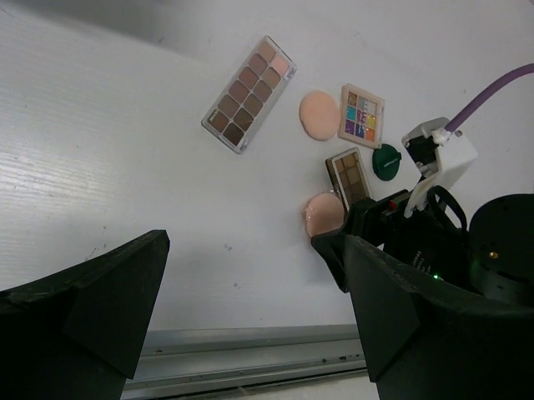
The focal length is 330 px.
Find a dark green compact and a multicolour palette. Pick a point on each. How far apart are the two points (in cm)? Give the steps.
Dark green compact: pixel (386, 157), depth ~ 45.4 cm
Multicolour palette: pixel (362, 108), depth ~ 43.7 cm
Difference in the image plane ~ 7.4 cm
Depth difference = 45.4 - 43.7 = 1.7 cm
Distance = sqrt(difference in the image plane**2 + depth difference**2) = sqrt(7.4**2 + 1.7**2) = 7.6 cm
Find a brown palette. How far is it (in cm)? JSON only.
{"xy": [345, 168], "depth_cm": 41.7}
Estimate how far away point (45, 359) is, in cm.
6.9
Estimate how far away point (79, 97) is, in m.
0.272
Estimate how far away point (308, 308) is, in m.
0.390
